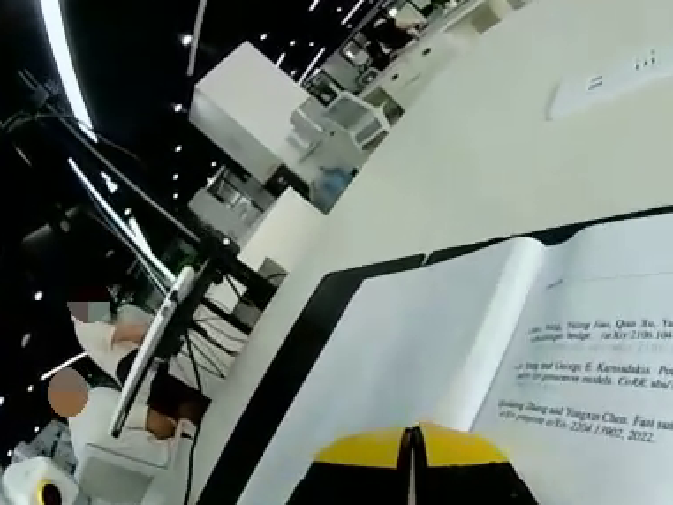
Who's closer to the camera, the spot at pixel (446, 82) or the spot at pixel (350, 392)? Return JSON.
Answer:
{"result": "spot at pixel (350, 392)"}
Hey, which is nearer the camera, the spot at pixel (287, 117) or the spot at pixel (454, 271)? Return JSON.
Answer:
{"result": "spot at pixel (454, 271)"}
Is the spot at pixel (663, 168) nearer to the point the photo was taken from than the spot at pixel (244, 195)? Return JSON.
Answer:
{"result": true}
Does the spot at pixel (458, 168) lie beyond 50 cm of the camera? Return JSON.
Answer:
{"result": false}
